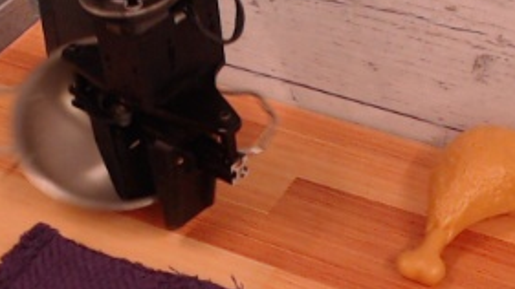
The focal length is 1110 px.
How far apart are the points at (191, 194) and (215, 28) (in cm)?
7.5
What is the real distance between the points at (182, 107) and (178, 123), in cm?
1.2
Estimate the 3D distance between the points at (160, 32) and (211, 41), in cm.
3.3
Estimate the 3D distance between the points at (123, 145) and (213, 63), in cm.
5.9
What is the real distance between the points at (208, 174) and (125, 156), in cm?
4.0
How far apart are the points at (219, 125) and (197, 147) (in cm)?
2.4
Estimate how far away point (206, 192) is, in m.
0.506
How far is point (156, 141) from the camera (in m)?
0.470
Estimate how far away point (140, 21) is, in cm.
43.4
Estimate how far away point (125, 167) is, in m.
0.510
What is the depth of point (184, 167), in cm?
47.1
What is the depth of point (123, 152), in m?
0.504
